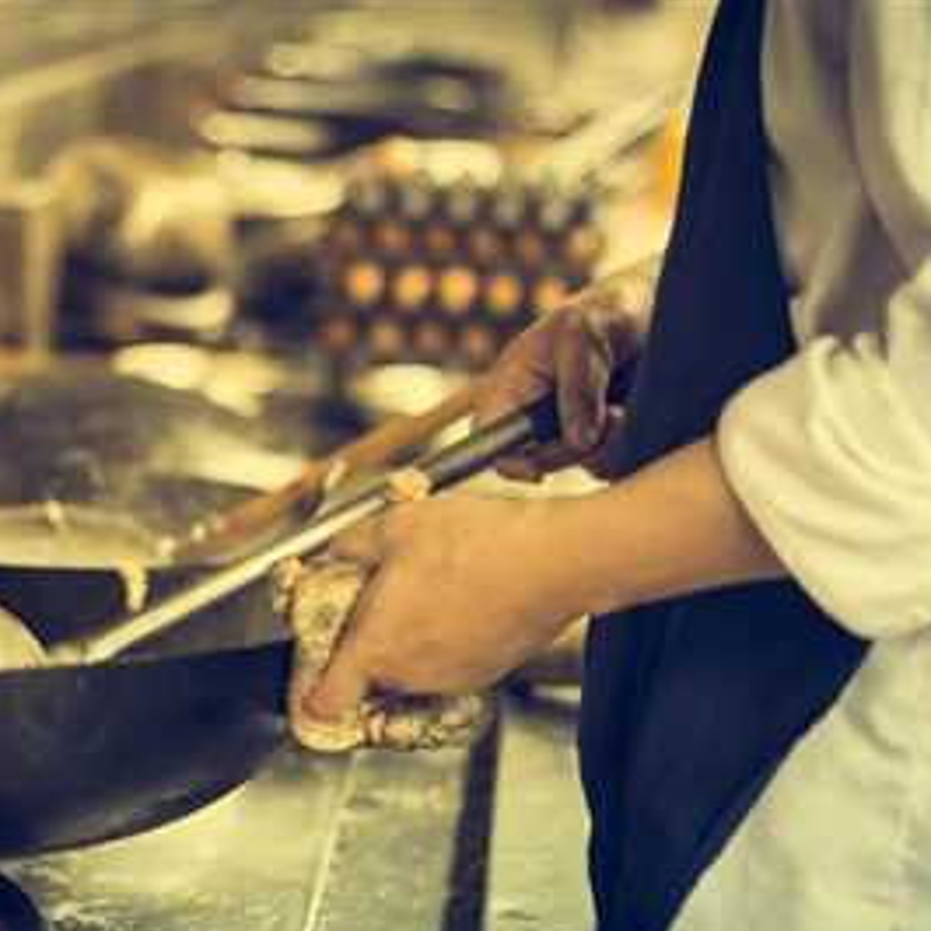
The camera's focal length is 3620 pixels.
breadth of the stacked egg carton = 25 cm
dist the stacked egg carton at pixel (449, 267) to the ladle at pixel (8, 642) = 145 cm
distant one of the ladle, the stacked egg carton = the stacked egg carton
